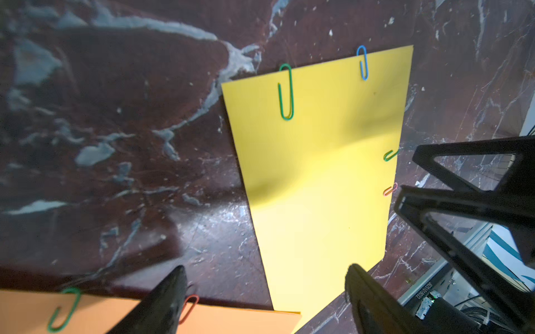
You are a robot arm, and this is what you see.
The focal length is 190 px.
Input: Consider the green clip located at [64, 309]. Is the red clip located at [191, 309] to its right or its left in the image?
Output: Right.
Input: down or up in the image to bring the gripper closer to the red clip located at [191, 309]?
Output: Down.
